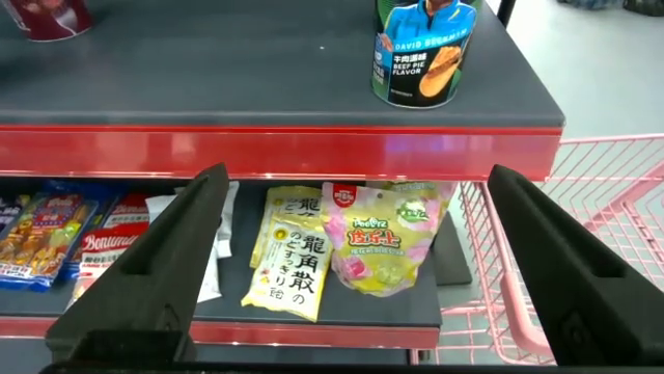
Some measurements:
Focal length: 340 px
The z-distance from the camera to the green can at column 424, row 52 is 21.4 centimetres.
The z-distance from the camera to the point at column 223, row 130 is 24.5 centimetres.
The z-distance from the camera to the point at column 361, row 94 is 26.1 centimetres.
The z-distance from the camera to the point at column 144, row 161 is 25.4 centimetres.
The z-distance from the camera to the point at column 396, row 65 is 22.5 centimetres.
